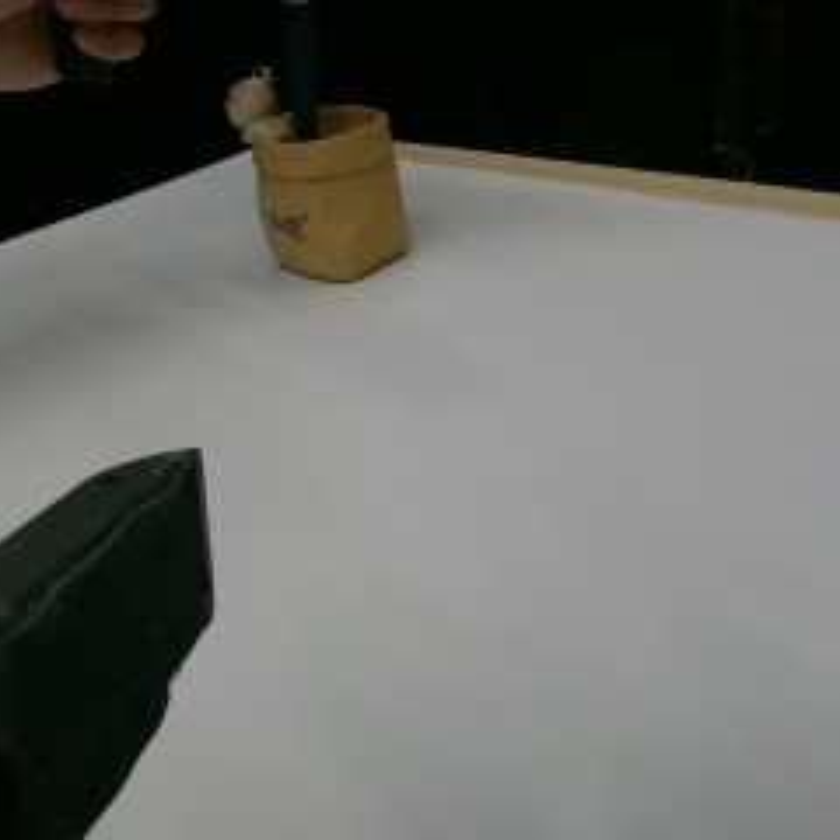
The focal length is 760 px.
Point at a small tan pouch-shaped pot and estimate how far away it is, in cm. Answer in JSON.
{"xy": [334, 215], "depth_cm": 39.9}
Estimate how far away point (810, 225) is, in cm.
40.5
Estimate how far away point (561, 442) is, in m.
0.278
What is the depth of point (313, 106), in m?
0.398
